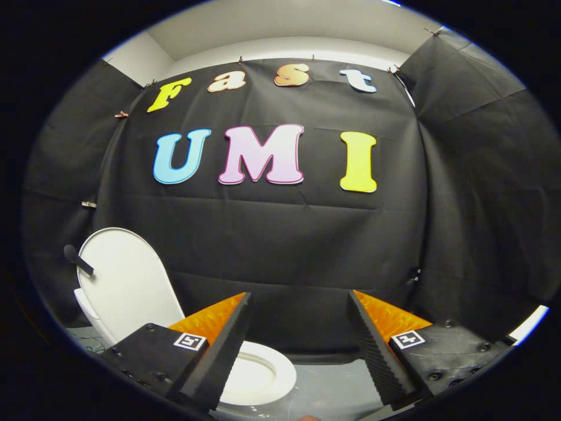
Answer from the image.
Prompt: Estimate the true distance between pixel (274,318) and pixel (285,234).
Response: 0.40 m

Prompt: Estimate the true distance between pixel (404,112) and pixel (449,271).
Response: 0.89 m

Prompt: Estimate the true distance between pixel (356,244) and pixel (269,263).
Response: 0.34 m

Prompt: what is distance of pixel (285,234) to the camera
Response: 0.69 m

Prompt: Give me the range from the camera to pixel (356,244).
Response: 0.66 m

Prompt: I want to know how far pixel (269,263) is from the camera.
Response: 0.69 m

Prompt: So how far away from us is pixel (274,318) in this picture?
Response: 0.66 m

